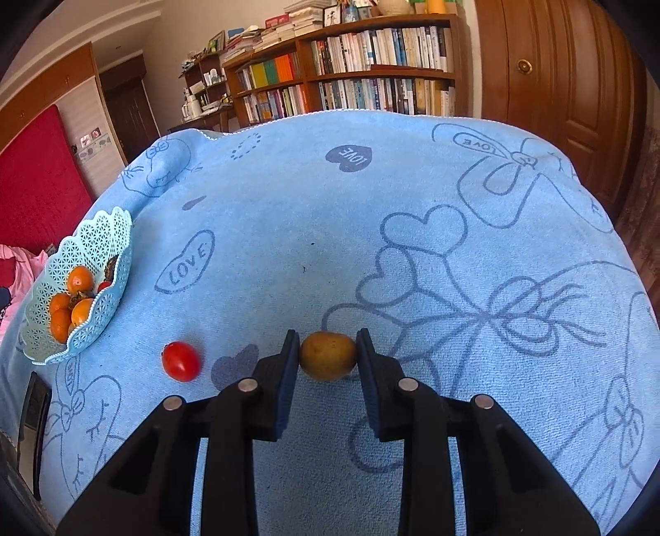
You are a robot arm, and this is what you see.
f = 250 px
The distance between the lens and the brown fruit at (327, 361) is 113 mm.
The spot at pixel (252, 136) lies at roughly 415 mm from the camera.
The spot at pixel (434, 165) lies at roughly 266 mm from the camera.
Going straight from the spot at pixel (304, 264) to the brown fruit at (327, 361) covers 97 mm.
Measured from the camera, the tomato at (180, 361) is 132 mm away.
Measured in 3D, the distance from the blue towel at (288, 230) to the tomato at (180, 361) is 143 mm.
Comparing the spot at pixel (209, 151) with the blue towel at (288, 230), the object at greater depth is the spot at pixel (209, 151).
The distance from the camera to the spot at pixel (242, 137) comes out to 427 mm.
